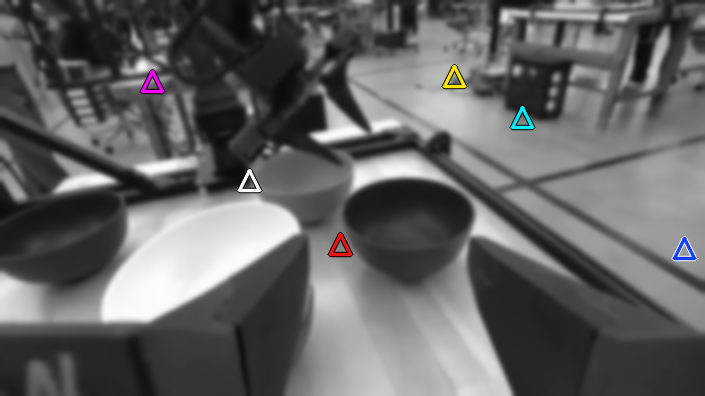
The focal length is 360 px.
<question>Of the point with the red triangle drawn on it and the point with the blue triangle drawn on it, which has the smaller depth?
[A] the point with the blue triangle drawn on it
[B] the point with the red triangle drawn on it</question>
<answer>[B] the point with the red triangle drawn on it</answer>
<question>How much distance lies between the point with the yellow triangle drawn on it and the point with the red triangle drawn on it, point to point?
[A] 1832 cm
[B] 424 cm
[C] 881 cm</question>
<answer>[B] 424 cm</answer>
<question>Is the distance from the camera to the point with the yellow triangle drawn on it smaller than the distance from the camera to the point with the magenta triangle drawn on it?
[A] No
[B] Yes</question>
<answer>[A] No</answer>
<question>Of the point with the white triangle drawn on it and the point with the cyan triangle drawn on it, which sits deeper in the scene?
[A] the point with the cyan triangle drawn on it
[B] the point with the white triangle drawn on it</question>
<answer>[A] the point with the cyan triangle drawn on it</answer>
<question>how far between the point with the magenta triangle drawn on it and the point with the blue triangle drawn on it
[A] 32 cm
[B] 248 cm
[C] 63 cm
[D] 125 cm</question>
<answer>[B] 248 cm</answer>
